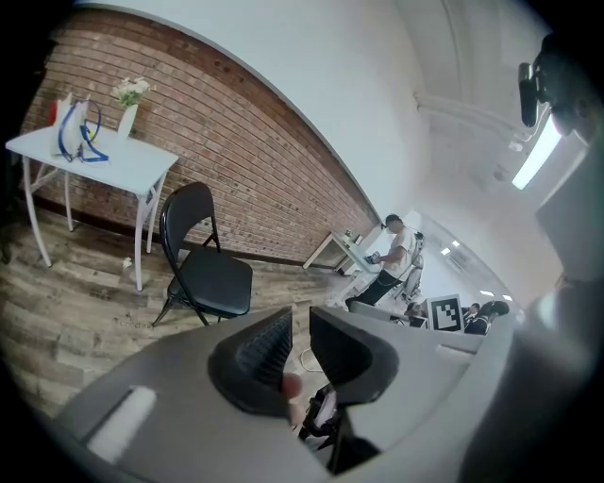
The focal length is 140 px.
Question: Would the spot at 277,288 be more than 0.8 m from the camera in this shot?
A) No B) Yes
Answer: B) Yes

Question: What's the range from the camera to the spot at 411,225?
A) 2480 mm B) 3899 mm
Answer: A) 2480 mm

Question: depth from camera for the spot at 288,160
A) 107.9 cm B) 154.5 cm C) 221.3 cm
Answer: A) 107.9 cm

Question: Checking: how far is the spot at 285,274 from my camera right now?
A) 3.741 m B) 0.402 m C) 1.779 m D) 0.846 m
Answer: C) 1.779 m

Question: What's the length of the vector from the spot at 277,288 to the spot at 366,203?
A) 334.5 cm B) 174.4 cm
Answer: B) 174.4 cm

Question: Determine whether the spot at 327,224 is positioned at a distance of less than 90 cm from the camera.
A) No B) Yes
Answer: A) No

